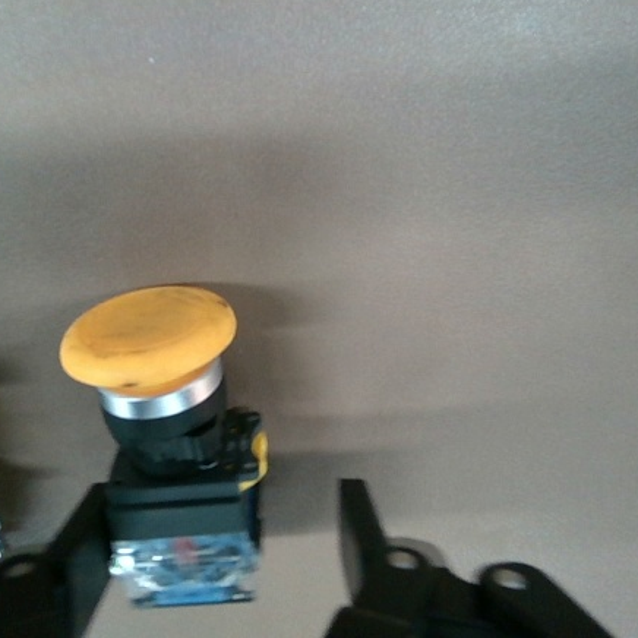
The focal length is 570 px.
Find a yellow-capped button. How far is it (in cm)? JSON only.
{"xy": [142, 344], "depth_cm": 11.9}
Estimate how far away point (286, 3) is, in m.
0.118
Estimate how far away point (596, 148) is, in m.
0.128
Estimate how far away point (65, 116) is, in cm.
12.7
